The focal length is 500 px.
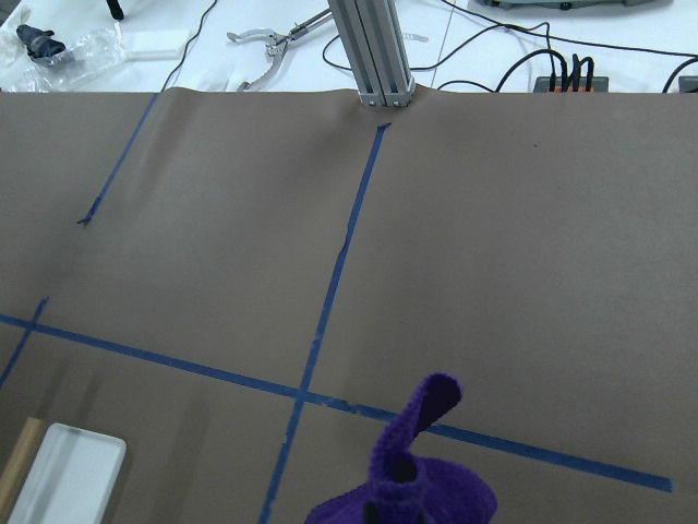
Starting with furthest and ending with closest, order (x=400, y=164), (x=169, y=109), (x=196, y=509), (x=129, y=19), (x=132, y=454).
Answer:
(x=129, y=19)
(x=169, y=109)
(x=400, y=164)
(x=132, y=454)
(x=196, y=509)

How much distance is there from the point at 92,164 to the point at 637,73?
797 mm

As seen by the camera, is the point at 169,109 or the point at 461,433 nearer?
the point at 461,433

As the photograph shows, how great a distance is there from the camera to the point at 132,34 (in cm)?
110.8

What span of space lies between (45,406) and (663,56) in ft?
2.97

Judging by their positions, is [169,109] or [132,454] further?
[169,109]

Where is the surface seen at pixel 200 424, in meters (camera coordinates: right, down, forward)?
(-0.157, 0.171, 0.527)

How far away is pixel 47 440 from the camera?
0.57 metres

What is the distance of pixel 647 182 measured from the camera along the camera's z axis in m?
0.51

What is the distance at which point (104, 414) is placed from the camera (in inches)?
22.37

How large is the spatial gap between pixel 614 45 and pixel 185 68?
762 millimetres

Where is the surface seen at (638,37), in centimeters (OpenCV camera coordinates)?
(40.4, -31.2, 70.4)

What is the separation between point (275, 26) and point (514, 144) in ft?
2.02

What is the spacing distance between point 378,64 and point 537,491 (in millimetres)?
473

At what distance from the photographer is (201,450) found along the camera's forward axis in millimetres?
514

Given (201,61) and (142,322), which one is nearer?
(142,322)

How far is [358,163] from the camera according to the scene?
627mm

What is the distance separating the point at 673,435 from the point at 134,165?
73.3cm

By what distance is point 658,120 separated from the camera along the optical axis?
53.4 cm

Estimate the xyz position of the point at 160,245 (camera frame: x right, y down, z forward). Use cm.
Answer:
(-24.9, -2.0, 66.2)

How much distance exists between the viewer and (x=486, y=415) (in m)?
0.45

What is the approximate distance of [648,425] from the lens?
0.41 meters

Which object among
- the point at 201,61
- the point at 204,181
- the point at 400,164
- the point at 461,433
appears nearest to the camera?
the point at 461,433
